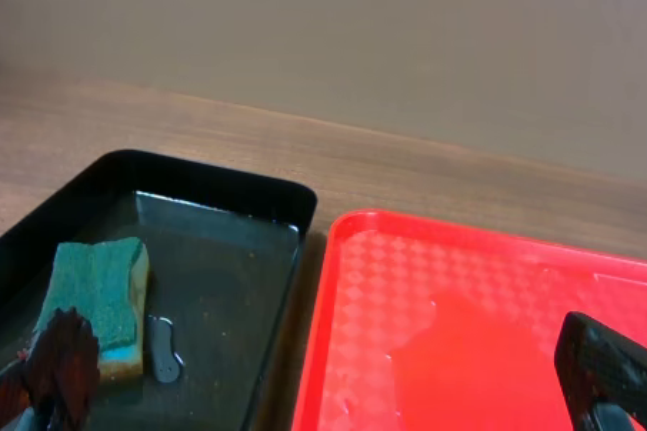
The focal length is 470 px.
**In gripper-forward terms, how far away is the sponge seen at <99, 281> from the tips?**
Approx. 15.8 centimetres.

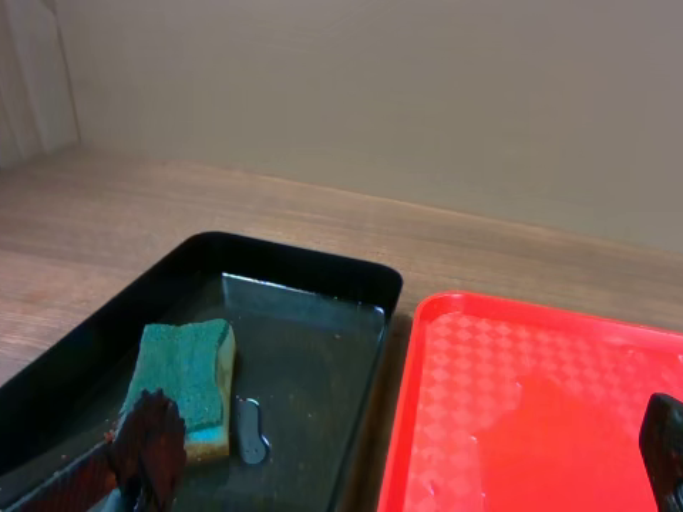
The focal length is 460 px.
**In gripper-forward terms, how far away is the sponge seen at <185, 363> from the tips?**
Approx. 15.7 centimetres.

